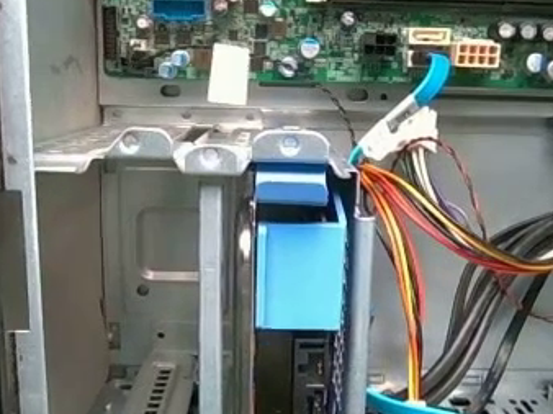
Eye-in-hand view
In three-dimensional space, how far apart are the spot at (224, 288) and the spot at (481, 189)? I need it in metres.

The distance is about 0.187m.

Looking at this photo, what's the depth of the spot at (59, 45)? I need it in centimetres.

23.4cm from the camera.

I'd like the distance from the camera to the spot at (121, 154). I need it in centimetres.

14.7cm, roughly.

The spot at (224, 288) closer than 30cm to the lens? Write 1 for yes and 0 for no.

1

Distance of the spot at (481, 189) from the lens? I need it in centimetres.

31.0cm, roughly.

